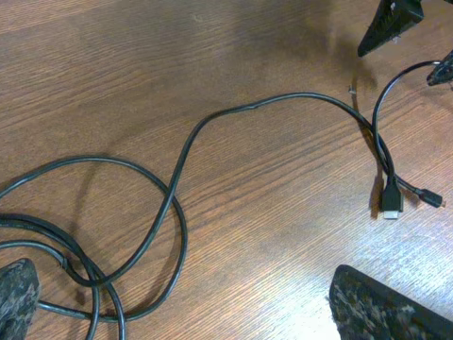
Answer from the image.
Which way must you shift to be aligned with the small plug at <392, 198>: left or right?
Right, I think.

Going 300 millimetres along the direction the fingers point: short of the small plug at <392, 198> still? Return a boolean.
false

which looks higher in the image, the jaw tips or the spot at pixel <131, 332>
The jaw tips are higher in the image.

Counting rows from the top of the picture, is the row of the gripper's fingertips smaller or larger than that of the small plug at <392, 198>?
The row number is larger for the gripper's fingertips.

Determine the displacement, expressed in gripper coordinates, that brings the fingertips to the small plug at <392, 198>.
Go 228 millimetres to the right, 108 millimetres down and 225 millimetres forward.

